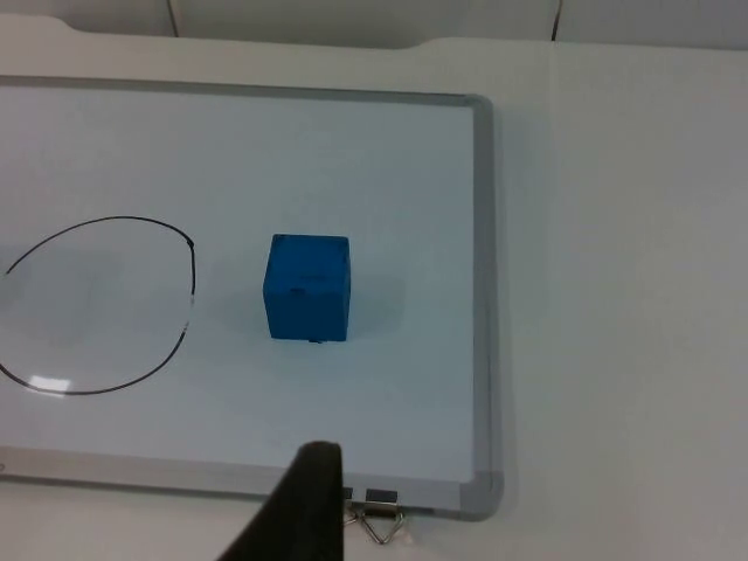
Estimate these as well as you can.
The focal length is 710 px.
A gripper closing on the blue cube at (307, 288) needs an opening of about 5.3 cm.
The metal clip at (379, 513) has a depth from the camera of 39.7 cm.
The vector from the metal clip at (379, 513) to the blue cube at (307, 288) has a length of 13.6 cm.
